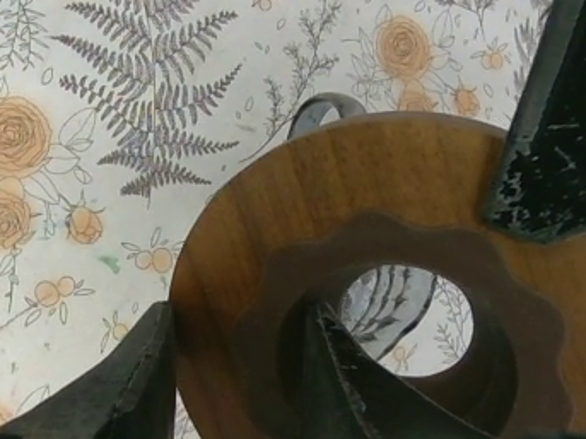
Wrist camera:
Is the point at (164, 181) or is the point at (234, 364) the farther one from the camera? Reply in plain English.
I'd go with the point at (164, 181).
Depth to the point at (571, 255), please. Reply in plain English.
I'd estimate 0.121 m.
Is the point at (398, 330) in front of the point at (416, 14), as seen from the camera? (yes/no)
yes
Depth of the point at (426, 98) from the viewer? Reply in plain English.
Approximately 0.425 m.
